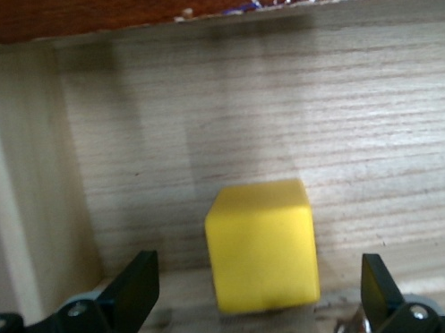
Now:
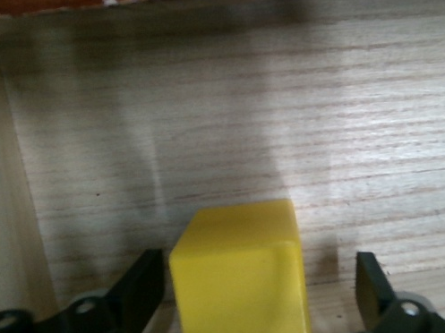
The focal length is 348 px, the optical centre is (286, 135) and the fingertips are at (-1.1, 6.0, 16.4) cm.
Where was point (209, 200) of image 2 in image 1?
[231, 179]
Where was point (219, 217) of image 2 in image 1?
[241, 193]
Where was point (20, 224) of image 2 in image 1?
[73, 198]
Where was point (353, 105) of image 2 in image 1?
[354, 98]
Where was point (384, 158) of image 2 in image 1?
[381, 144]
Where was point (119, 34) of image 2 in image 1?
[157, 38]
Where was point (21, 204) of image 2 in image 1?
[73, 182]
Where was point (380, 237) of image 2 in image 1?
[377, 212]
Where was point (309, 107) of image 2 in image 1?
[317, 101]
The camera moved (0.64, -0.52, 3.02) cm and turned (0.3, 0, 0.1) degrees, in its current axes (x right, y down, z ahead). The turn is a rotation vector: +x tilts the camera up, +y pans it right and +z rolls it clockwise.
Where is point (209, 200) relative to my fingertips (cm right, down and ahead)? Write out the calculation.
In image 1: (231, 179)
Lens distortion: small
With the camera's turn undone = (231, 179) rotated by (-0.3, 0, -0.1) degrees = (231, 181)
Disparity in x = 231 - 209 = 22 px
Pixels from centre = 231 - 286 = -55 px
Depth = (focal length * move right - pixels from centre * move ahead) / disparity = (348 * 0.64 - (-55) * 3.02) / 22 = (222.72 - (-166.1)) / 22 = 388.82 / 22 = 17.7 cm
Right of the camera = (x - centre x) * depth / focal length = (209 - 286) * 17.7 / 348 = -3.9 cm
Down from the camera = (y - centre y) * depth / focal length = (200 - 135) * 17.7 / 348 = 3.3 cm
Offset = (right, down, depth) - fingertips = (-3.9, 3.3, 17.7) - (-1.1, 6.0, 16.4) = (-2.8, -2.7, 1.3) cm
Between the fingers? no
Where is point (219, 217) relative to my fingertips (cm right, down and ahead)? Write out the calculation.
In image 1: (241, 193)
Lens distortion: small
With the camera's turn undone = (241, 193) rotated by (-0.3, 0, -0.1) degrees = (241, 195)
Disparity in x = 241 - 219 = 22 px
Pixels from centre = 241 - 286 = -45 px
Depth = (focal length * move right - pixels from centre * move ahead) / disparity = (348 * 0.64 - (-45) * 3.02) / 22 = (222.72 - (-135.9)) / 22 = 358.62 / 22 = 16.3 cm
Right of the camera = (x - centre x) * depth / focal length = (219 - 286) * 16.3 / 348 = -3.1 cm
Down from the camera = (y - centre y) * depth / focal length = (217 - 135) * 16.3 / 348 = 3.8 cm
Offset = (right, down, depth) - fingertips = (-3.1, 3.8, 16.3) - (-1.1, 6.0, 16.4) = (-2.0, -2.2, -0.1) cm
Between the fingers? no
